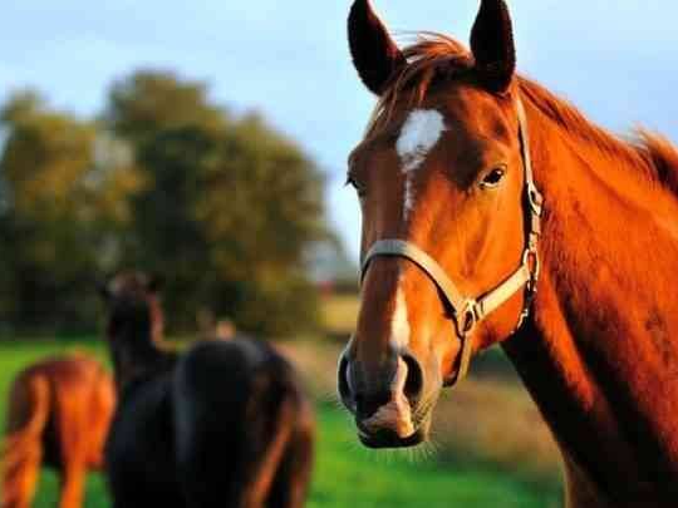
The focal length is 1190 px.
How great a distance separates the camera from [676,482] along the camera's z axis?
132 inches

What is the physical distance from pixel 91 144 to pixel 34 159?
3378mm

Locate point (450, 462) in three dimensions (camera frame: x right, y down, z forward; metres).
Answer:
(1.82, 3.42, 19.52)

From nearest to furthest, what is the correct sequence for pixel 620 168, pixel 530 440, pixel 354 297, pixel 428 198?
1. pixel 428 198
2. pixel 620 168
3. pixel 530 440
4. pixel 354 297

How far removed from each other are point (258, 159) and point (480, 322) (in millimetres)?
54883

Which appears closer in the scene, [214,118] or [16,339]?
[16,339]

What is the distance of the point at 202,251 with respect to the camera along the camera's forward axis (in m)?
56.6

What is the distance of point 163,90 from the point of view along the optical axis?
7758 centimetres

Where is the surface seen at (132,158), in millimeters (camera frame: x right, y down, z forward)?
(-11144, -5149, 64204)

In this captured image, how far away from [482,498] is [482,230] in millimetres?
12833

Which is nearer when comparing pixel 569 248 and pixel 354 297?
pixel 569 248

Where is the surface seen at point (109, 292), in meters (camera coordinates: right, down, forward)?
(-2.13, 0.36, 11.06)

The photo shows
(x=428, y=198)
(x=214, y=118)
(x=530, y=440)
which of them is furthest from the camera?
(x=214, y=118)

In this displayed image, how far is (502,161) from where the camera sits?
10.2 feet

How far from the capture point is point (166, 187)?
2415 inches

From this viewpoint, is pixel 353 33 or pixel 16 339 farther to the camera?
pixel 16 339

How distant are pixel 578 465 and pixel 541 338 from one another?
0.44 metres

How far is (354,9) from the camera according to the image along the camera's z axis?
11.2 feet

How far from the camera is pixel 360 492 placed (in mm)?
16376

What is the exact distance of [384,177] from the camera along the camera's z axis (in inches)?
122

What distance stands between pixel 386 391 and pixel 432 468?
1696 centimetres

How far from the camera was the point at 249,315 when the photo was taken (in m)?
55.5

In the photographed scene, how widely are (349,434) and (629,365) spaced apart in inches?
831
